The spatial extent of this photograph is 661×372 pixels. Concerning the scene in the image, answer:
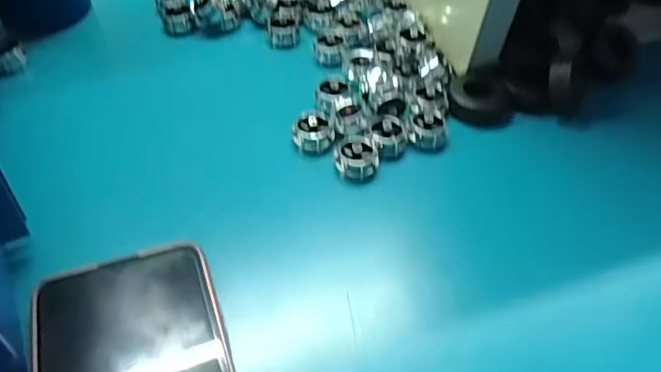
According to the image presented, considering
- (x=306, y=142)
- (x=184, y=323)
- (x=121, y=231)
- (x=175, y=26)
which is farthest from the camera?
(x=175, y=26)

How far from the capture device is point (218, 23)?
0.42m

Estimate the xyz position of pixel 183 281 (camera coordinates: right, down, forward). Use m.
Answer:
(-0.069, 0.045, 0.261)

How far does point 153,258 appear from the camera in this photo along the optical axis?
27.2 cm

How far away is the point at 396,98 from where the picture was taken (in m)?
0.35

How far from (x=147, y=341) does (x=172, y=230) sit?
16.4cm

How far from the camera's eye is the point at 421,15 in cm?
41.7

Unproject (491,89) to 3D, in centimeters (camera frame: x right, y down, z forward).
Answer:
(10.5, -6.3, 36.5)

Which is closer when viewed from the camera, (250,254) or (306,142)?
(306,142)

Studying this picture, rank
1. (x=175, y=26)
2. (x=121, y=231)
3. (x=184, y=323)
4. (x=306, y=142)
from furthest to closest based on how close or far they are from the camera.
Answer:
(x=175, y=26), (x=121, y=231), (x=306, y=142), (x=184, y=323)

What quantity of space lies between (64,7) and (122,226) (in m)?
0.18

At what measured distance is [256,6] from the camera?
431 millimetres

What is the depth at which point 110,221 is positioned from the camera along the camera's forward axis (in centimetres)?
37.6

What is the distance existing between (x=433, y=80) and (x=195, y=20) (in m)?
0.19

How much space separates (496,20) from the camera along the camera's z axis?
350mm

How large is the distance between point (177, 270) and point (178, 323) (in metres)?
0.03

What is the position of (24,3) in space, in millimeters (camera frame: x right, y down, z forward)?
(-226, -134, 413)

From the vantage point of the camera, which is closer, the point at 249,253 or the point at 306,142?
the point at 306,142

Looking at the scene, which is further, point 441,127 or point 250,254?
point 250,254

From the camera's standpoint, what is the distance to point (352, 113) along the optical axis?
1.142ft

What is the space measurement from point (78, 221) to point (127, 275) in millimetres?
120

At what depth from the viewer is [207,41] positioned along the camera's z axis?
0.43 meters

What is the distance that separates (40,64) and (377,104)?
0.804 ft
